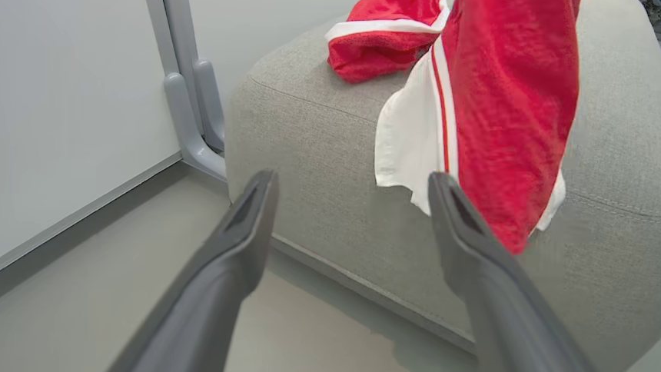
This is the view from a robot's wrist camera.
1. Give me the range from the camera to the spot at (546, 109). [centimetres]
25.7 centimetres.
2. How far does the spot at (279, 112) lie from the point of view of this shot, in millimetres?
474 millimetres.
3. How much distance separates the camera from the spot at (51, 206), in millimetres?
619 millimetres.
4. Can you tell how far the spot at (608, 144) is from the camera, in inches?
13.8 inches.
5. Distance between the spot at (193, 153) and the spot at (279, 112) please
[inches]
15.3 inches.
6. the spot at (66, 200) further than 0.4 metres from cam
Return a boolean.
True
